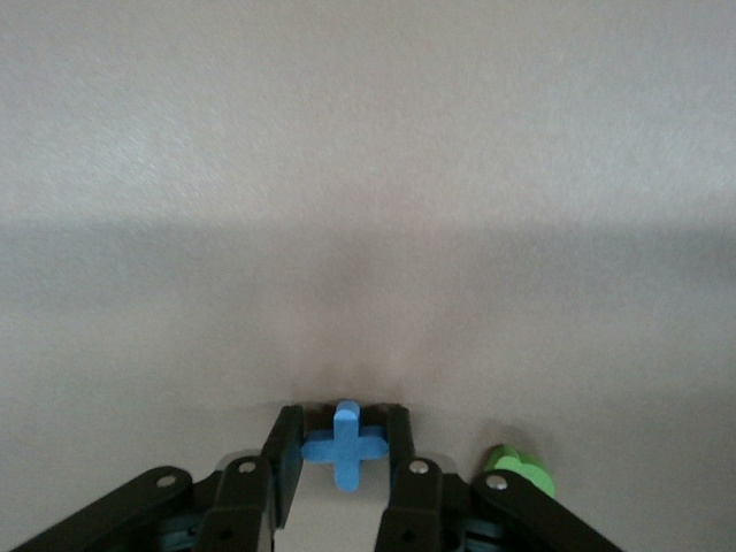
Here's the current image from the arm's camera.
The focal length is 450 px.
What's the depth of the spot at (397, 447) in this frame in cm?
13.1 centimeters

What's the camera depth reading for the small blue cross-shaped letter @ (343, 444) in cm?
15.0 centimeters

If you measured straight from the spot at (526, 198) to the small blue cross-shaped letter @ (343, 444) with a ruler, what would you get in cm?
10.2 centimeters

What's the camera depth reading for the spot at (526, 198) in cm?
14.7 centimeters

